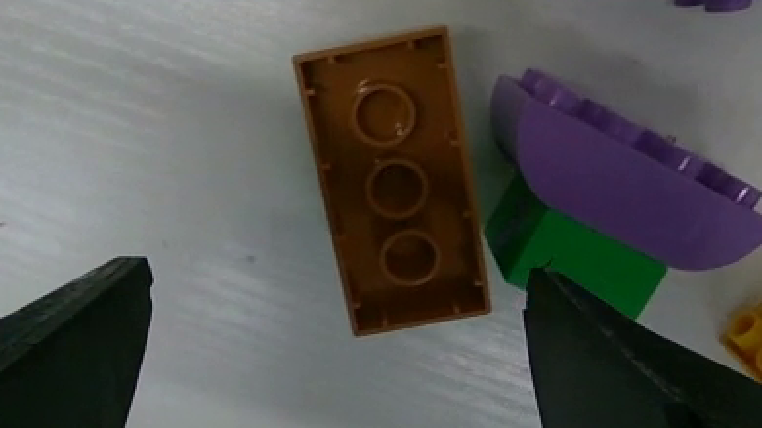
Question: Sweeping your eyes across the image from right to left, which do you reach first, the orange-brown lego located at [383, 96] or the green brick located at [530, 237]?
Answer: the green brick

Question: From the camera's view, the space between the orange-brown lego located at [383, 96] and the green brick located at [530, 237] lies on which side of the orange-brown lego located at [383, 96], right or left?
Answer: right

